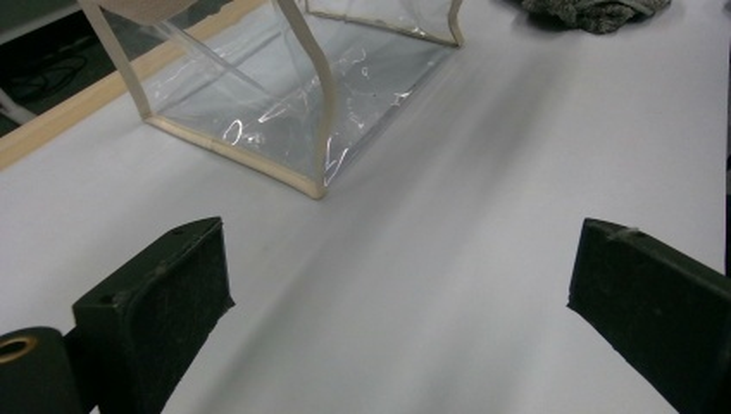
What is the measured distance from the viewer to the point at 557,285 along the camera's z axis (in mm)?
220

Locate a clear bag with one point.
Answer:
(285, 95)

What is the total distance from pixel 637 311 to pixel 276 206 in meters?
0.236

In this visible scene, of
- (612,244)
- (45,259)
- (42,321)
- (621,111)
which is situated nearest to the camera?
(612,244)

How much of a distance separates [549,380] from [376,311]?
9.5cm

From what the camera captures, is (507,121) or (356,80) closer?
(507,121)

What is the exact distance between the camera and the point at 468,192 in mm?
269

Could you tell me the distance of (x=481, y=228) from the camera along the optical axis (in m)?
0.249

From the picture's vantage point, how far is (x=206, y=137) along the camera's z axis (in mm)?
319

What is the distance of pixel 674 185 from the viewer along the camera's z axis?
0.260m

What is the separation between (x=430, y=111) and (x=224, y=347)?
0.244 m

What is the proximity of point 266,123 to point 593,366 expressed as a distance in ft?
0.968

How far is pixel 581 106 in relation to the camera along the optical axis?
321mm

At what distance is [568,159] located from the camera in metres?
0.283

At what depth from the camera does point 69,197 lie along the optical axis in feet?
0.958

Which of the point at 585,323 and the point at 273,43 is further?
the point at 273,43

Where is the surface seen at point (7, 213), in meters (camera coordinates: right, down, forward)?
(-0.275, 0.004, 0.286)

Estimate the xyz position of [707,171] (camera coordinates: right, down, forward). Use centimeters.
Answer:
(24.6, -2.6, 26.7)
